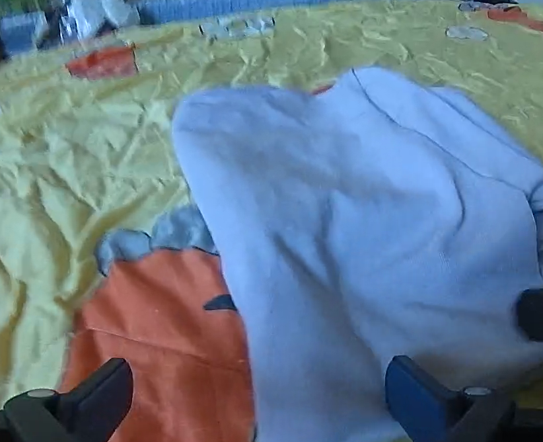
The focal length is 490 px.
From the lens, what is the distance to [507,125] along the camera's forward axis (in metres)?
0.343

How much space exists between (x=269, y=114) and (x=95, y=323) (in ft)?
0.579

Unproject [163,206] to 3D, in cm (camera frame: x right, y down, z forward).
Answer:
(-6.2, -0.8, 28.0)

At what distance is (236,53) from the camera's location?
0.528m

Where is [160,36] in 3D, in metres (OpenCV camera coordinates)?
(-0.142, -0.241, 0.603)

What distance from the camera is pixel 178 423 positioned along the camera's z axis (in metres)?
0.166

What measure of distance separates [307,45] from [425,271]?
40.4cm

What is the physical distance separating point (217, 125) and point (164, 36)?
1.206 ft

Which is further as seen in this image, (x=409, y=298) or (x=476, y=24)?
(x=476, y=24)

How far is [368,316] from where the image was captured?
0.592 feet

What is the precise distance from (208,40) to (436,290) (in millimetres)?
484

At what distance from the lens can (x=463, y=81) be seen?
1.389ft

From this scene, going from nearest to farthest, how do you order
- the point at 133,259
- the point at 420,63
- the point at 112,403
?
1. the point at 112,403
2. the point at 133,259
3. the point at 420,63

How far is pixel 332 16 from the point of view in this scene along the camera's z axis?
2.091ft

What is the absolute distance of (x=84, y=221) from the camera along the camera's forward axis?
27.4 cm

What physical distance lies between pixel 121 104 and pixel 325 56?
0.692ft

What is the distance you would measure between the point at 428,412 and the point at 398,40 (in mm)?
514

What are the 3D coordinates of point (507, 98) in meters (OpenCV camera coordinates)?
(0.207, -0.109, 0.391)

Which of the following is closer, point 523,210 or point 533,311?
point 533,311

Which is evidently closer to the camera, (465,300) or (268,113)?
(465,300)

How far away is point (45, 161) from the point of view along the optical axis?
0.342 m

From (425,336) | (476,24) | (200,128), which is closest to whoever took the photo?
(425,336)

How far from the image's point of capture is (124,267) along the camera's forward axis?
0.779 feet
